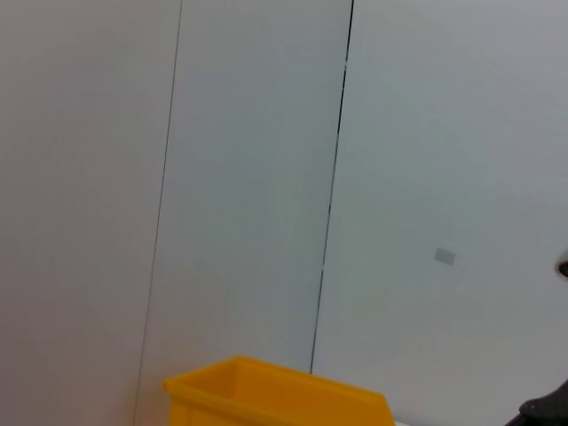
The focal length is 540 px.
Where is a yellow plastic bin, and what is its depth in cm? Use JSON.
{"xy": [274, 398], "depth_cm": 61.4}
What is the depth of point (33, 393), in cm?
47.1
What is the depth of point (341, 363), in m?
0.89
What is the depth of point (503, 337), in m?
0.78
